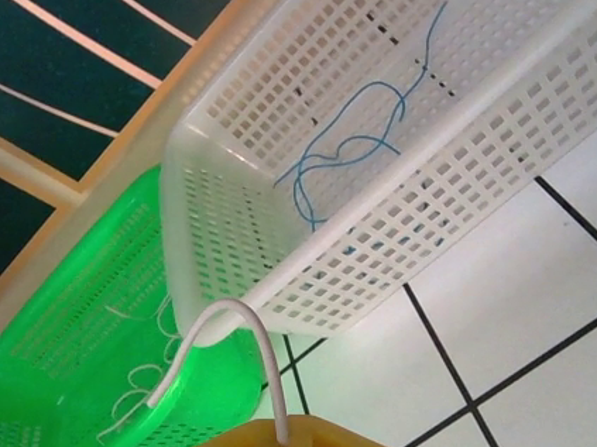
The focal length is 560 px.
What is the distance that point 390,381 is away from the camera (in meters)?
0.328

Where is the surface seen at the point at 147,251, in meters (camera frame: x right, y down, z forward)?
(-0.148, 0.028, 0.540)

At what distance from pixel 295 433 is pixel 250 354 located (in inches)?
12.47

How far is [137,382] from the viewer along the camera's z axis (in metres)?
0.516

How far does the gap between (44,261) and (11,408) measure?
17.0cm

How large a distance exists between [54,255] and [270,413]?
392mm

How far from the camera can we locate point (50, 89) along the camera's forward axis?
1.752 ft

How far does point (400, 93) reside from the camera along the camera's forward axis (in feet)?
1.458

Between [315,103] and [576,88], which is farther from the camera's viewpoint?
[315,103]

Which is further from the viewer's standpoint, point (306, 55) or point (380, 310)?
point (306, 55)

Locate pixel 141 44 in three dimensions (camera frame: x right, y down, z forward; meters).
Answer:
(-0.149, -0.170, 0.529)

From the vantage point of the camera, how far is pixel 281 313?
0.310 meters

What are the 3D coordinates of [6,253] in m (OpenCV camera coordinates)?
(-0.341, 0.034, 0.631)

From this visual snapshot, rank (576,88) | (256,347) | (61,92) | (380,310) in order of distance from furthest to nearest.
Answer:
(61,92)
(256,347)
(380,310)
(576,88)

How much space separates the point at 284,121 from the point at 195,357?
24.4 cm

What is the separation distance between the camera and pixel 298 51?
0.465 meters

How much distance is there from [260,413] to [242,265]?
10.5 cm

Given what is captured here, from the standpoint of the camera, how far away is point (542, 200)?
1.046 ft

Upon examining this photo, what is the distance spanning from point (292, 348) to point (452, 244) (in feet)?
0.450

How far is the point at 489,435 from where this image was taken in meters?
0.272

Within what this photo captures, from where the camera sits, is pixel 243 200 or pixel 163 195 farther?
pixel 243 200

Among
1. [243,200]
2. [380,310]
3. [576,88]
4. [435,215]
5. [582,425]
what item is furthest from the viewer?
[243,200]

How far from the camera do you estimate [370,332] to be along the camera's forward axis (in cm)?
35.7
